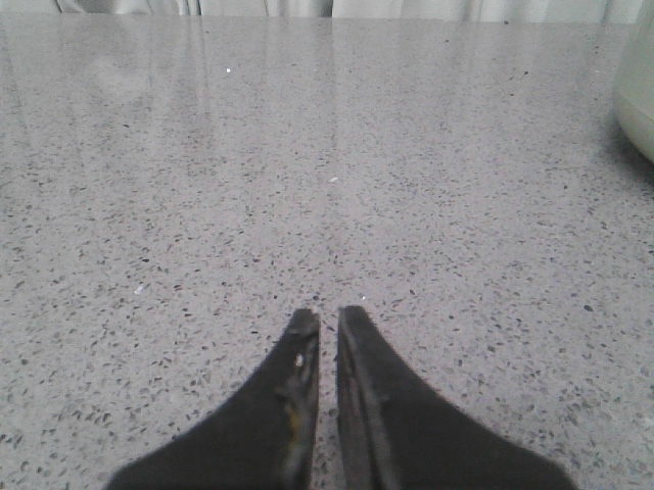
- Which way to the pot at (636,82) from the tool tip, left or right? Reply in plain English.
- Right, no doubt.
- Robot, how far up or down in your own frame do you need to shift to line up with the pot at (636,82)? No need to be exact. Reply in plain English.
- The pot at (636,82) is 49 mm up.
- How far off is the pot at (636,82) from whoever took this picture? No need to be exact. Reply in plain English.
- Around 263 mm.
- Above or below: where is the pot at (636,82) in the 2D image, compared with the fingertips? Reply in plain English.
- In the 2D image, the pot at (636,82) is above the fingertips.
